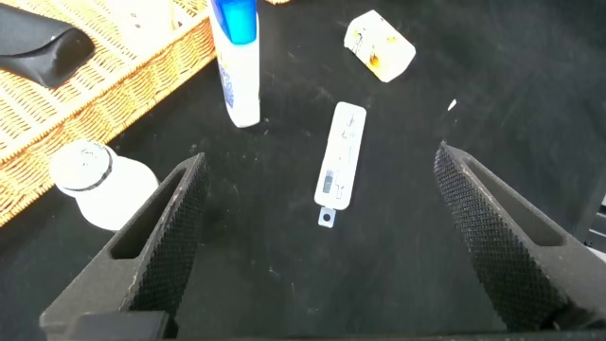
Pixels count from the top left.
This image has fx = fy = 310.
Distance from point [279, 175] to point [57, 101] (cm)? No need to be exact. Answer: around 26 cm
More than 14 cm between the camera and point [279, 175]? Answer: yes
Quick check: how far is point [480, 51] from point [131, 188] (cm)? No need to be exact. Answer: around 47 cm
